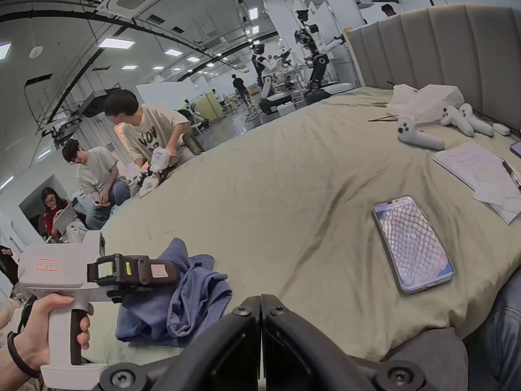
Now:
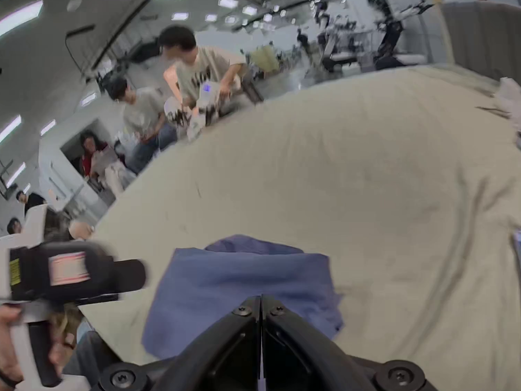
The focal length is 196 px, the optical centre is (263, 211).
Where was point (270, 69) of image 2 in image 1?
[214, 116]
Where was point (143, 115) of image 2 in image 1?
[96, 174]
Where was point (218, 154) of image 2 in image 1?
[165, 204]
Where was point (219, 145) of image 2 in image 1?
[165, 197]
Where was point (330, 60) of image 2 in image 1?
[267, 101]
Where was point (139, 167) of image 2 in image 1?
[99, 226]
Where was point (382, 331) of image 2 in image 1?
[261, 290]
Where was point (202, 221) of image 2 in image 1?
[154, 254]
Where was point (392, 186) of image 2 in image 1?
[274, 203]
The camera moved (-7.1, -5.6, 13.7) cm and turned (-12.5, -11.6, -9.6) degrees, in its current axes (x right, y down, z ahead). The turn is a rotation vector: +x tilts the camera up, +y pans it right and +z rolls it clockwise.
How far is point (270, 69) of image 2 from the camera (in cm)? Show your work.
Match in image 1: (214, 116)
Lens distortion: too large to triangulate
Depth ≈ 559.2 cm
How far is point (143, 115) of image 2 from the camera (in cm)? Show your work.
Match in image 1: (96, 174)
Lens distortion: too large to triangulate
Depth ≈ 152.7 cm
